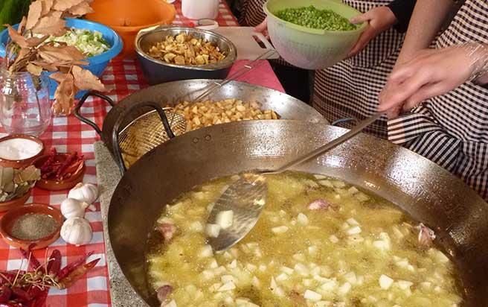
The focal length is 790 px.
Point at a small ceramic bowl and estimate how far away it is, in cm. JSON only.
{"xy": [59, 183], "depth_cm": 143.9}
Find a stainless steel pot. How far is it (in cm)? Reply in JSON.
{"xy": [180, 71], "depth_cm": 173.0}
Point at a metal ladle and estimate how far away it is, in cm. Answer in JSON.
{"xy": [257, 192], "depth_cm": 148.2}
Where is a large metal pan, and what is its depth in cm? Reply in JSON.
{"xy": [181, 91], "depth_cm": 169.7}
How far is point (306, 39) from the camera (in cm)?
179.8
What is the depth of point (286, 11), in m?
1.906
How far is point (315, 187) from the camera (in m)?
1.532
